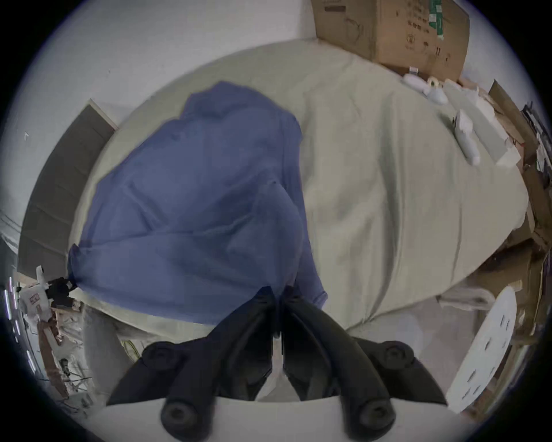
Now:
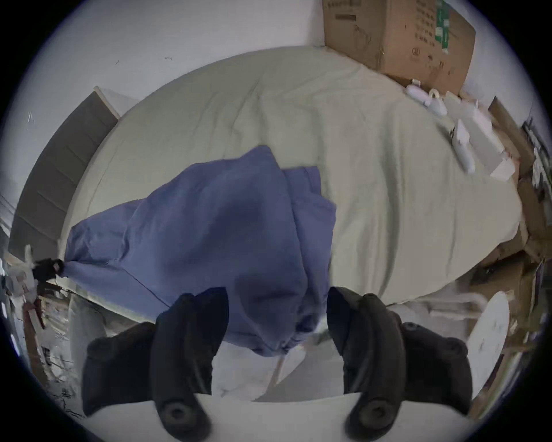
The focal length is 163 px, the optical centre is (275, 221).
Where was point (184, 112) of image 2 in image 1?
[179, 119]
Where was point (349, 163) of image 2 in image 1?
[344, 161]
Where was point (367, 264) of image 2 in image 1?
[365, 270]
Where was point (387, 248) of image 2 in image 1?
[387, 251]
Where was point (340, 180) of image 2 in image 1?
[335, 181]
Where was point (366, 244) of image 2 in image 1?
[363, 248]
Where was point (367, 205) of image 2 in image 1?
[364, 206]
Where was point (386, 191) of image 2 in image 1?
[385, 190]
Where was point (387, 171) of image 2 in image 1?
[386, 167]
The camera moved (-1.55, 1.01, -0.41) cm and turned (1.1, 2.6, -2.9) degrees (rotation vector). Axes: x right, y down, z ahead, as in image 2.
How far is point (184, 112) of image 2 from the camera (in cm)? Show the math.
In image 1: (179, 119)
Lens distortion: too large to triangulate
Depth by eye ≈ 31.7 cm
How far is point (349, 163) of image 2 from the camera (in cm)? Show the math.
In image 1: (344, 161)
Lens distortion: too large to triangulate
Depth by eye ≈ 18.8 cm
